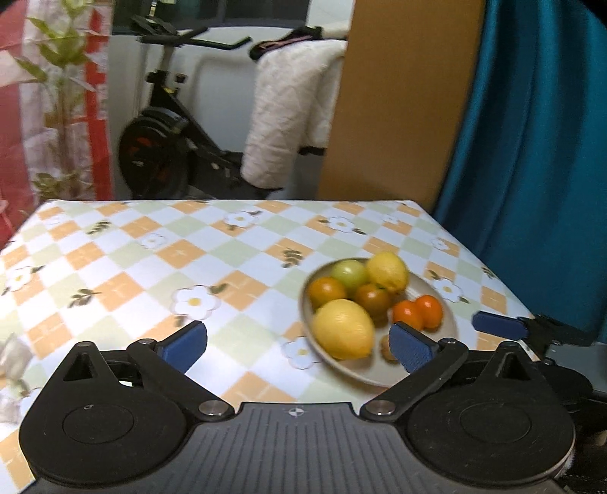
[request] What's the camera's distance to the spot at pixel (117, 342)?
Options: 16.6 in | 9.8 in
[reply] 9.8 in
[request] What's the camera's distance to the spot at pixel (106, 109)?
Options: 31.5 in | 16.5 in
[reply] 31.5 in
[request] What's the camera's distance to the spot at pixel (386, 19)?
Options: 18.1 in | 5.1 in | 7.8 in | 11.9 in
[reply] 18.1 in
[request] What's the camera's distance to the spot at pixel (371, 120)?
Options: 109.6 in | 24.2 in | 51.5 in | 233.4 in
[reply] 24.2 in
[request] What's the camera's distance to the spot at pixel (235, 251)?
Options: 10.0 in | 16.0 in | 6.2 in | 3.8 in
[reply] 16.0 in
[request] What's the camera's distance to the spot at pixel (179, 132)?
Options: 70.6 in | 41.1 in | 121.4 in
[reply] 41.1 in
